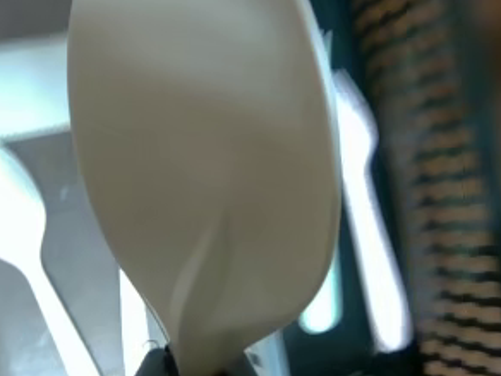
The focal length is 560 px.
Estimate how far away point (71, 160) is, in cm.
27.8
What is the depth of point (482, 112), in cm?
25.0
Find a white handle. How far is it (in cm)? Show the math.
Pixel: (386, 303)
Edges: (356, 184), (398, 349)
Apparent span = sqrt((398 - 356)**2 + (349 - 184)**2) = 170 px
Physical span ~ 9.5 cm
Depth = focal length * physical span / apparent span = 560 * 9.5 / 170 = 31.3 cm
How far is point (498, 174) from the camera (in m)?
0.25
